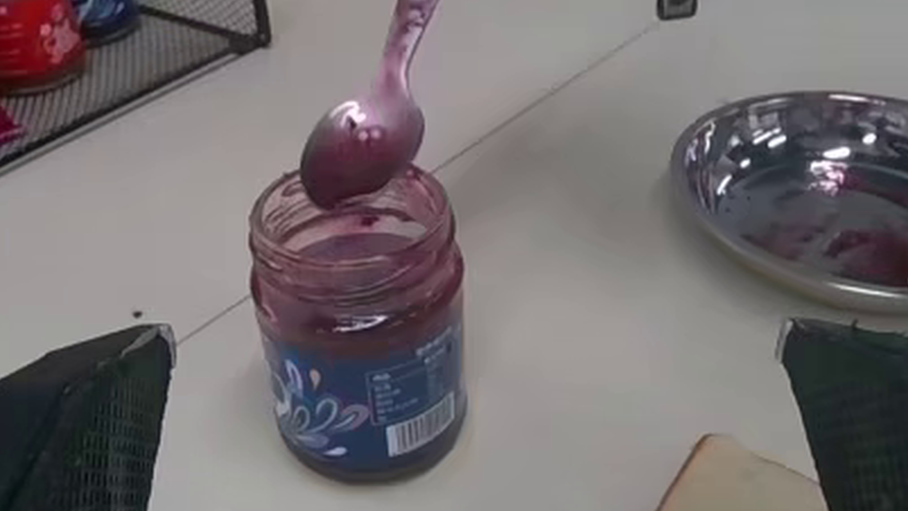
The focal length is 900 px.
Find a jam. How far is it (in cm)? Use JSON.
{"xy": [353, 279], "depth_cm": 21.6}
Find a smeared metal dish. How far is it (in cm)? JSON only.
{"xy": [895, 206], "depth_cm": 33.7}
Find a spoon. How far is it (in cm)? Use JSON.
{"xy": [364, 143], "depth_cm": 22.4}
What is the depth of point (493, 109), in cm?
43.5
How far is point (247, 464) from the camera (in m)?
0.267
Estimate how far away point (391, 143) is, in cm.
22.7
